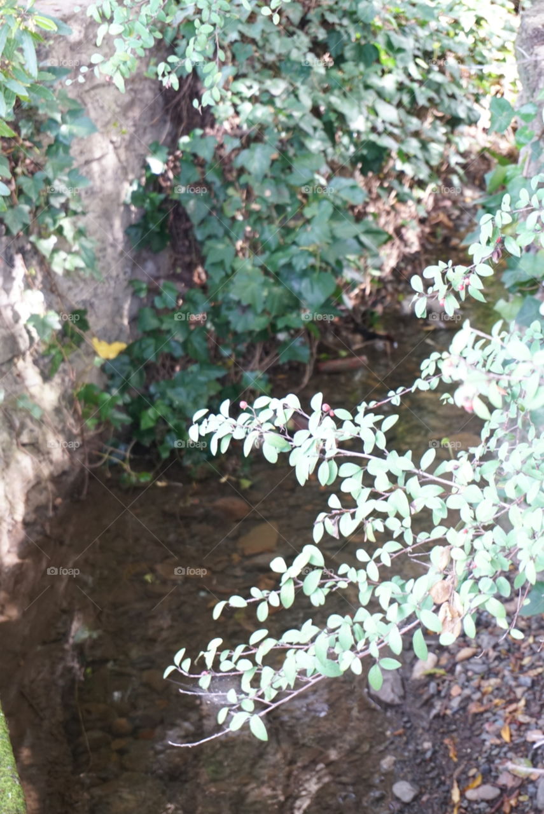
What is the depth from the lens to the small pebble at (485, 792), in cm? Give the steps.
Opposite edges: (464, 795), (500, 791)
Real span parallel to the image plane ≈ 8.8 cm
Apparent span = √((500 - 464)² + (795 - 791)²) = 36 px
Focal length ≈ 760 px
Depth = focal length · real span / apparent span = 760 · 8.8 / 36 = 185.8 cm
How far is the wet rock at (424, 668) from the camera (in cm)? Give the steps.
Opposite edges: (410, 678), (437, 655)
Real span parallel to the image plane ≈ 10.6 cm
Apparent span = √((437 - 410)² + (678 - 655)²) = 35 px
Depth = focal length · real span / apparent span = 760 · 10.6 / 35 = 230.2 cm
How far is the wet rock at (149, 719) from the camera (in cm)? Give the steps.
Opposite edges: (129, 720), (164, 719)
Real span parallel to the image plane ≈ 10.2 cm
Apparent span = √((164 - 129)² + (720 - 719)²) = 35 px
Depth = focal length · real span / apparent span = 760 · 10.2 / 35 = 221.5 cm
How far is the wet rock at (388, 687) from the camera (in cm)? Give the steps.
Opposite edges: (387, 670), (387, 705)
Real span parallel to the image plane ≈ 10.3 cm
Apparent span = 705 - 670 = 35 px
Depth = focal length · real span / apparent span = 760 · 10.3 / 35 = 223.7 cm
